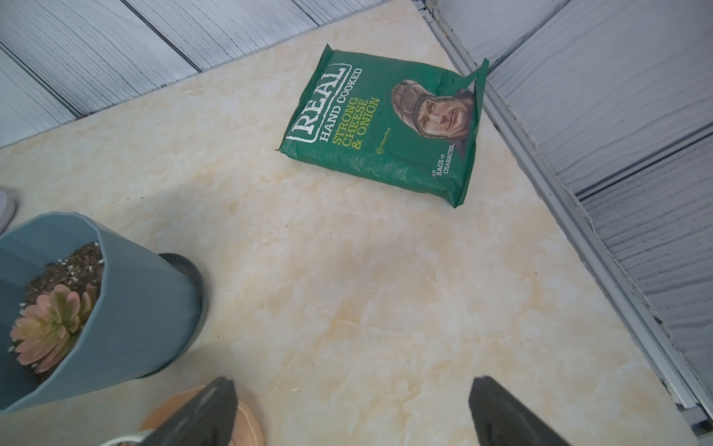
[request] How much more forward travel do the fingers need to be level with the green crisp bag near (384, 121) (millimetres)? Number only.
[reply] 275
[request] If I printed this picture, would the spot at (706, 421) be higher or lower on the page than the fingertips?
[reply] lower
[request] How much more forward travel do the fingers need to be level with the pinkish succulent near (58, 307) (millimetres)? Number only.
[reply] 86
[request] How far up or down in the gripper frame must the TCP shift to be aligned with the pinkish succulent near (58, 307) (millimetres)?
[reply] down 49
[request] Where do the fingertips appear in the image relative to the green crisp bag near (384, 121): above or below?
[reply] below
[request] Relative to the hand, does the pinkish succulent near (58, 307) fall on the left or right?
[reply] left
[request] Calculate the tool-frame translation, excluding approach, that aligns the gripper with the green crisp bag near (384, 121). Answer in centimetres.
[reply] right 3.7 and up 6.3
